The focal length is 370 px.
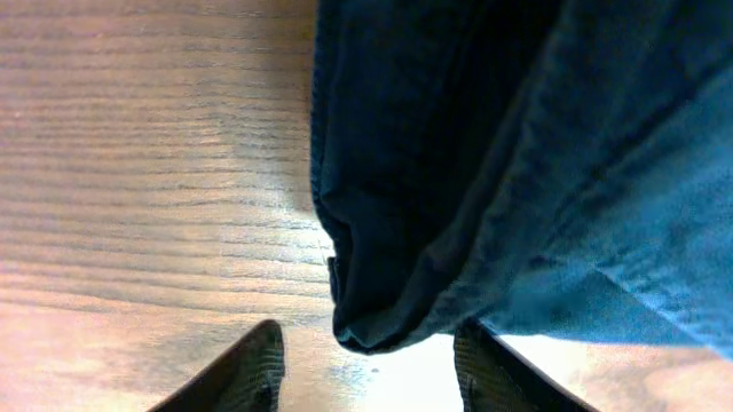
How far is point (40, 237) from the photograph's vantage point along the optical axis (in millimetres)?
136

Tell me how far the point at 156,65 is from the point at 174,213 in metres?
0.049

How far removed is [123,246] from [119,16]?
0.257ft

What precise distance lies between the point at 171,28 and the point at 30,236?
98mm

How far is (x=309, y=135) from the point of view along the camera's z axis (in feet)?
0.379

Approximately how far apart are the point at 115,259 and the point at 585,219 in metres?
0.166

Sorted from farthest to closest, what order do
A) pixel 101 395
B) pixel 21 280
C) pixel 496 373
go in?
pixel 101 395 → pixel 21 280 → pixel 496 373

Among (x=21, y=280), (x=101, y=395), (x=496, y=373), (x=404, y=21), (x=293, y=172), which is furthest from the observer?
(x=101, y=395)

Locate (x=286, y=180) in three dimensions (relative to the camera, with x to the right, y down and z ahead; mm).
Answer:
(-27, -9, 122)

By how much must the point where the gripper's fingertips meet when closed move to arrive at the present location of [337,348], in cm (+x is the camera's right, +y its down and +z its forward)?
(-1.2, 2.5, 5.8)

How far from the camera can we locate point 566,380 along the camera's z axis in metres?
0.155

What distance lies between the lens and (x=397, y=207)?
117mm

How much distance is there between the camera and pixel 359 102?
10.7cm

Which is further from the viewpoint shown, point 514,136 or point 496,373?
point 514,136

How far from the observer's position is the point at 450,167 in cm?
11.2

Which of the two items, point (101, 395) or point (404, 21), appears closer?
point (404, 21)

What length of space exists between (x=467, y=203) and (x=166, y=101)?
0.097 metres

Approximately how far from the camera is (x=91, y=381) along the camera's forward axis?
0.549 feet

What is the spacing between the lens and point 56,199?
129 mm

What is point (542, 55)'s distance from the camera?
0.096 metres

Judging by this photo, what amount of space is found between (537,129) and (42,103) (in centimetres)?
15.0

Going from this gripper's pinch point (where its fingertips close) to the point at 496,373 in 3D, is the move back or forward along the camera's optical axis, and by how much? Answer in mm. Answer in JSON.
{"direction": "back", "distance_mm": 30}

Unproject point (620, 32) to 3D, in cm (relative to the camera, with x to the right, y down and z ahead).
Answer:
(6.4, -4.5, 9.4)

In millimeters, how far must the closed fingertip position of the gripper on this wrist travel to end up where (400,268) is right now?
28

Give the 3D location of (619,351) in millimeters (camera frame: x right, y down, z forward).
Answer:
(98, 57, 145)

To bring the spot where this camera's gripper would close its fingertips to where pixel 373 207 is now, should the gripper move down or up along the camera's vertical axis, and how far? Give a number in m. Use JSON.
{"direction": "up", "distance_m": 0.033}
